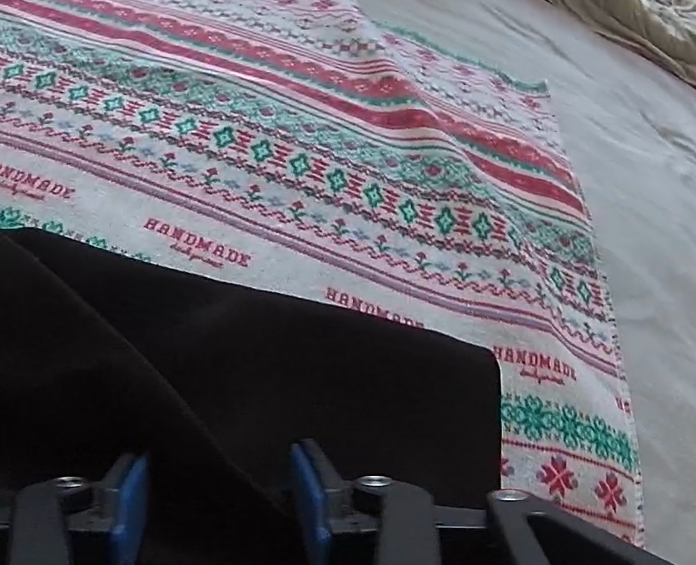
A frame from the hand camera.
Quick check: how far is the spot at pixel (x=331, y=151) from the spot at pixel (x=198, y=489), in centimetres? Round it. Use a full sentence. A straight line from the spot at pixel (x=331, y=151) to the spot at pixel (x=198, y=489) would be 19 centimetres long.
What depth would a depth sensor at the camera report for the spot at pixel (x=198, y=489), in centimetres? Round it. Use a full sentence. In this image, the depth of the spot at pixel (x=198, y=489) is roughly 12 centimetres.
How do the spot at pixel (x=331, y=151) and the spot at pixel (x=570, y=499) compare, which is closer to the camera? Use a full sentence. In this photo, of the spot at pixel (x=331, y=151) and the spot at pixel (x=570, y=499), the one closer to the camera is the spot at pixel (x=570, y=499).
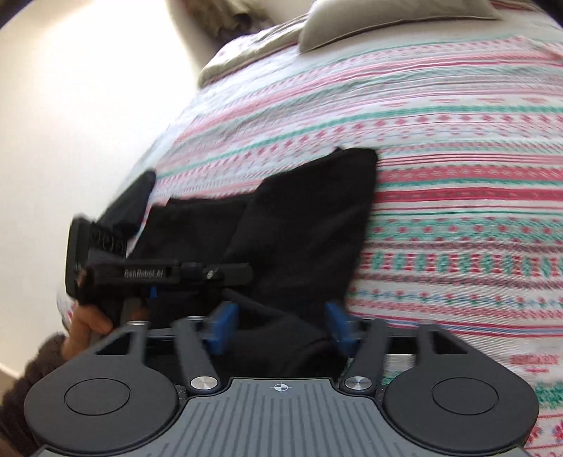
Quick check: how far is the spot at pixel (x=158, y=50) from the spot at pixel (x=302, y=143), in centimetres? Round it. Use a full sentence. A straight line from the spot at pixel (x=158, y=50) to the spot at pixel (x=302, y=143) would be 203 centimetres long.
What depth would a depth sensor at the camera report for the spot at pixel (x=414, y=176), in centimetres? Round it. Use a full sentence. In this image, the depth of the spot at pixel (x=414, y=176) is roughly 23 centimetres.
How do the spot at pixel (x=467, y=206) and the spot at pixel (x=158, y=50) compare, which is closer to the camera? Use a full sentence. In this photo, of the spot at pixel (x=467, y=206) and the spot at pixel (x=158, y=50), the one closer to the camera is the spot at pixel (x=467, y=206).
